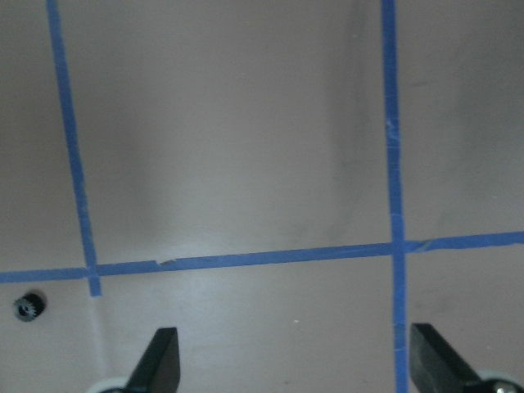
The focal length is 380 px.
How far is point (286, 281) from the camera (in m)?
0.30
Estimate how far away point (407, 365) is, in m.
0.31
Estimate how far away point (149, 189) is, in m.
0.30
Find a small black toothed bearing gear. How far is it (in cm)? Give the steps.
Position in the image: (29, 306)
Endpoints: (15, 316), (42, 298)
Size in the image = √((42 - 15)² + (316 - 298)²) = 32 px
Real size ≈ 2.8 cm
Distance = focal length · real size / size in the image = 380 · 2.8 / 32 = 33.2 cm
